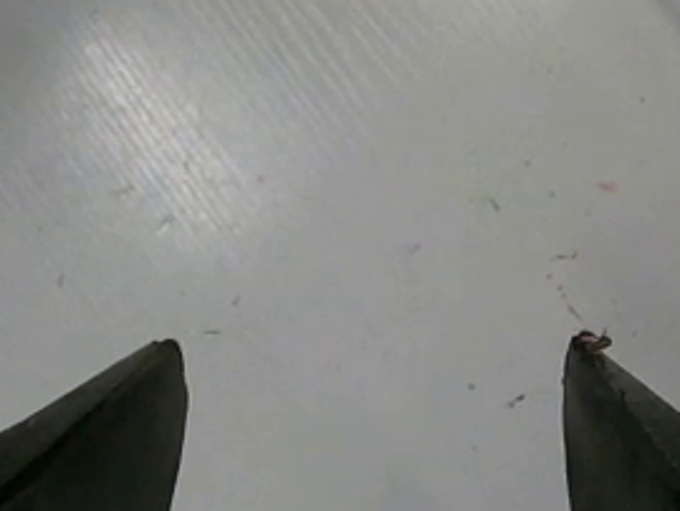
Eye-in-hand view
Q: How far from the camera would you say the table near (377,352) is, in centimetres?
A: 34.4 centimetres.
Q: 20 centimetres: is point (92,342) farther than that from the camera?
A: Yep.
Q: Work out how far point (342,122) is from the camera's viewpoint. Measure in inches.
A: 13.3 inches.
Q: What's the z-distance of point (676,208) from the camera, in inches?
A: 12.7 inches.
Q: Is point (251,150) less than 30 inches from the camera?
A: Yep.
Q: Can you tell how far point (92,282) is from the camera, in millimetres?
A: 360 millimetres.
